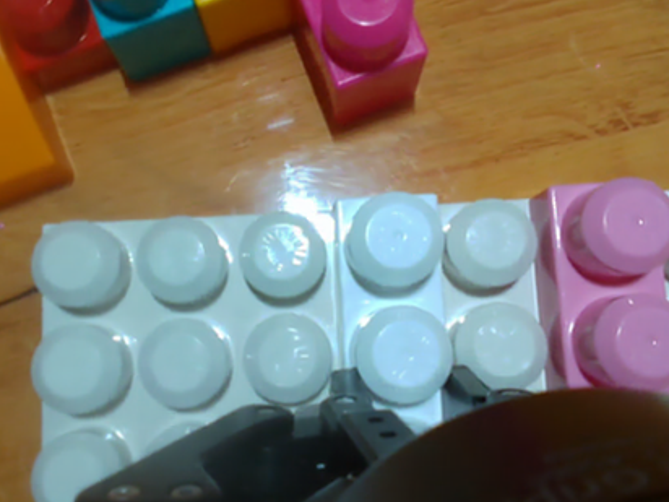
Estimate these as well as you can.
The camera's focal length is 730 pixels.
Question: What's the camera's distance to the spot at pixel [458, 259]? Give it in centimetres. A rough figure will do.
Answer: 20

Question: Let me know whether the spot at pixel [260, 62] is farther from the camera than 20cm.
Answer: yep

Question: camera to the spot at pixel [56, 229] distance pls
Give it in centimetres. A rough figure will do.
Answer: 19

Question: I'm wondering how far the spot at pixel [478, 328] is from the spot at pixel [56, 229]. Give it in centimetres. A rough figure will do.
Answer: 12

